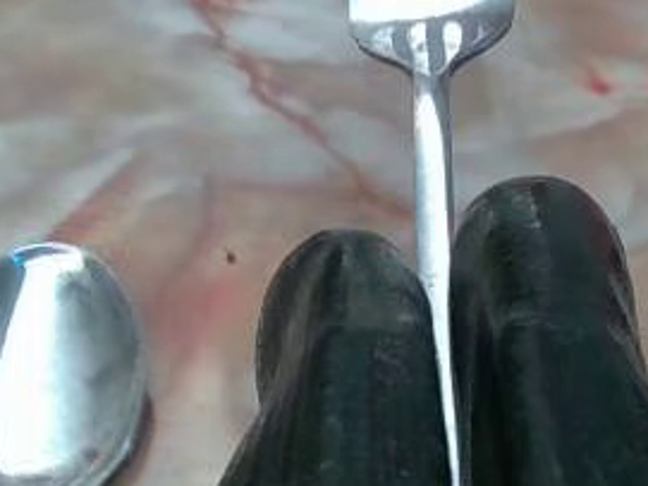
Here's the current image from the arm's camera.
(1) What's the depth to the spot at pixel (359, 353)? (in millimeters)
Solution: Somewhere near 74mm.
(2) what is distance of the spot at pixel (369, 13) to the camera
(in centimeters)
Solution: The depth is 13.9cm.
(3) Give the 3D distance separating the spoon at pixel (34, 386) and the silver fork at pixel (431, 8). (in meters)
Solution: That's roughly 0.103m.
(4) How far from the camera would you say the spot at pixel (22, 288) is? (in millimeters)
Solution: 198mm or so.
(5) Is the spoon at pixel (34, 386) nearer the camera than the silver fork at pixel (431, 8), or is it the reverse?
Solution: Should be the silver fork.
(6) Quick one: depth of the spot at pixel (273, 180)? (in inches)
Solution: I'd say 10.4in.
